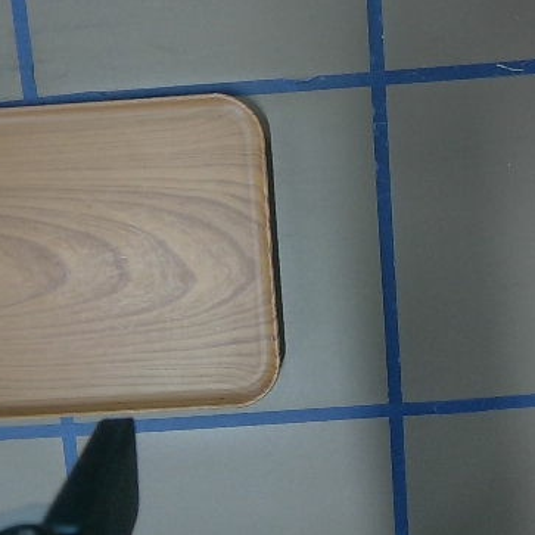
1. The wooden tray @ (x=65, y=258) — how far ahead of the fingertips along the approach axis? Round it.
33 centimetres
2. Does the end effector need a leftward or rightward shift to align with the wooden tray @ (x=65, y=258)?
left
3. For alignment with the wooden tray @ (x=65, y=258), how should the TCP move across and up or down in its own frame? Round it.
left 17 centimetres, down 3 centimetres
